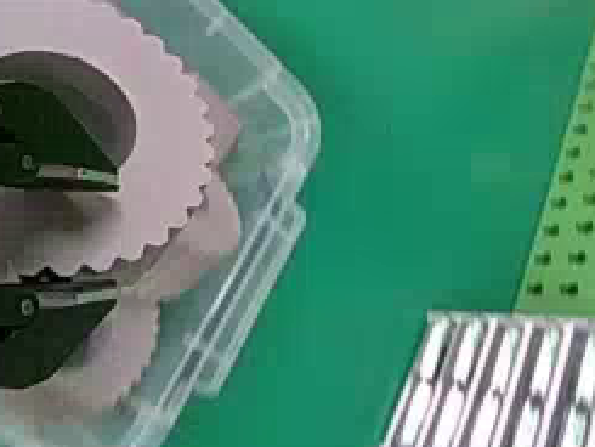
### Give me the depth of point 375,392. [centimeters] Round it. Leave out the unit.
57

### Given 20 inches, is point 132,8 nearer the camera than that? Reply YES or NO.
YES.

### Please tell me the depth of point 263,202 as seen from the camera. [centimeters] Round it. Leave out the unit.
35

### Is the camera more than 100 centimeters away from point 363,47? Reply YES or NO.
NO.

